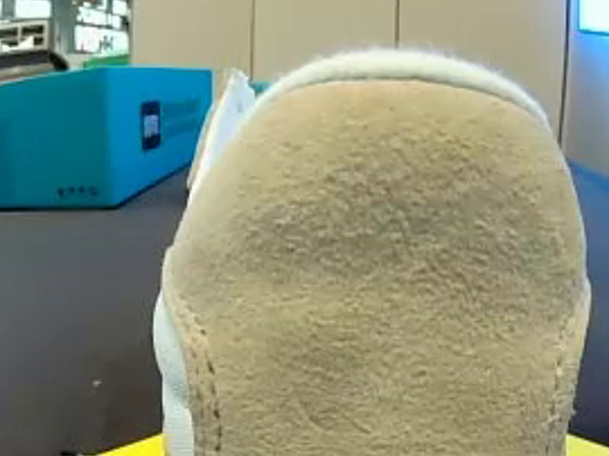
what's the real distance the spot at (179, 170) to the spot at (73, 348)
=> 45 centimeters
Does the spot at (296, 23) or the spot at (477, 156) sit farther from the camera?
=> The spot at (296, 23)
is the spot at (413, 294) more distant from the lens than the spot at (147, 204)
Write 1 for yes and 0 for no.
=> 0
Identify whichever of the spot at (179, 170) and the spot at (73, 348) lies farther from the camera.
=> The spot at (179, 170)
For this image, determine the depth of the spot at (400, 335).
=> 6 centimeters
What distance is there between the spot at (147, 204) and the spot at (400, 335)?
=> 44 centimeters
